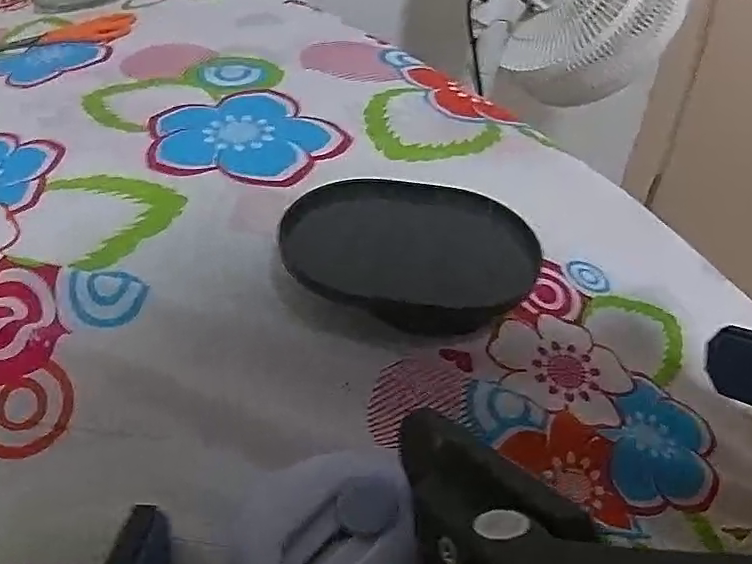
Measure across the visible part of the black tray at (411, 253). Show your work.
Physical span ≈ 7.3 cm
Edges: (278, 230), (536, 281)
Span in the image = √((536 − 278)² + (281 − 230)²) = 263 px
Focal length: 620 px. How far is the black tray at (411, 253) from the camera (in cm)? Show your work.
Depth = focal length × physical span / span in the image = 620 × 7.3 / 263 = 17.2 cm
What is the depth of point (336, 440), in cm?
14.3
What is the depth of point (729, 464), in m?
0.134
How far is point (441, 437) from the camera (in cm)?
10.3
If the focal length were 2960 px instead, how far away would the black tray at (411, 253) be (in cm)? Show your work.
Depth = focal length × physical span / span in the image = 2960 × 7.3 / 263 = 82.2 cm
